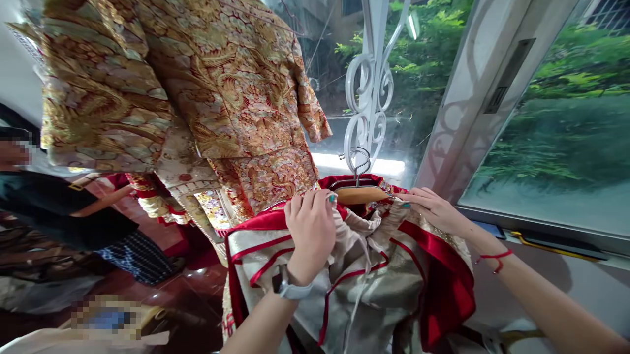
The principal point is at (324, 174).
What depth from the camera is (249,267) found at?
0.802 feet

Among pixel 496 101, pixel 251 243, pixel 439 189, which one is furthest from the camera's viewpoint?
pixel 439 189

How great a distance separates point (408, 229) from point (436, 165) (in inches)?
15.13

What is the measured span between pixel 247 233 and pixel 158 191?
1.734ft

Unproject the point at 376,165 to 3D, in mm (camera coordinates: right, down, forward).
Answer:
(380, -90, 1141)

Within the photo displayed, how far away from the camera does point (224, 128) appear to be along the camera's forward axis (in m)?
0.37

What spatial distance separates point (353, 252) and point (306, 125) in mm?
565

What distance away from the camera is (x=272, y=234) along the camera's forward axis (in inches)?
10.17

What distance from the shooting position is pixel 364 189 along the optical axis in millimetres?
280

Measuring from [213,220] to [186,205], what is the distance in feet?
0.37

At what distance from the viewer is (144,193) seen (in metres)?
0.49

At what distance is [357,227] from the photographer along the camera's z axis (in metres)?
0.30

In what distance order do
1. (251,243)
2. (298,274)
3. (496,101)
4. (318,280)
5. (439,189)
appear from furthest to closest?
(439,189)
(496,101)
(318,280)
(251,243)
(298,274)

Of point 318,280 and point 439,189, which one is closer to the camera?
point 318,280

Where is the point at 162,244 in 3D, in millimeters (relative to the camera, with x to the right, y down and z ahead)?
(-1664, 942, 1622)

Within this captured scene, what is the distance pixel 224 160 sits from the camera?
0.41m

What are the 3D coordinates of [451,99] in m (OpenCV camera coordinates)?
(0.355, -0.279, 0.438)

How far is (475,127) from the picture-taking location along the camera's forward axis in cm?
44.9

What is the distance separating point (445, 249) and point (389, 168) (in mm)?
932

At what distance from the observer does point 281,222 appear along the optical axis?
255mm

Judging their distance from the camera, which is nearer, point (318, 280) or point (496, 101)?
point (318, 280)

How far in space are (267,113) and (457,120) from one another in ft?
1.79
